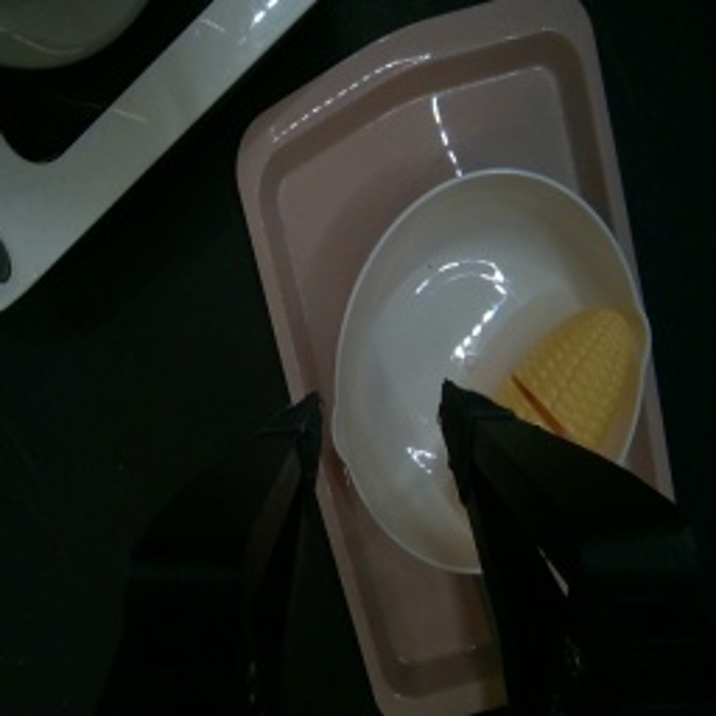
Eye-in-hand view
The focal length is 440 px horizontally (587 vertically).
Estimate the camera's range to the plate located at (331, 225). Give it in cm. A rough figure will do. Around 20 centimetres.
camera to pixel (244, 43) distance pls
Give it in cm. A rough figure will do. Around 17 centimetres.
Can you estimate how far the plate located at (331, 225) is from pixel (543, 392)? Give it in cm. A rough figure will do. Around 10 centimetres.
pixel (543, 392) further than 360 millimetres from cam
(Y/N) N.
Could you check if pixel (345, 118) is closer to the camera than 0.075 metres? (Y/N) N.
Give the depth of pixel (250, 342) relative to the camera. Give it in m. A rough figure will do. Around 0.20 metres.
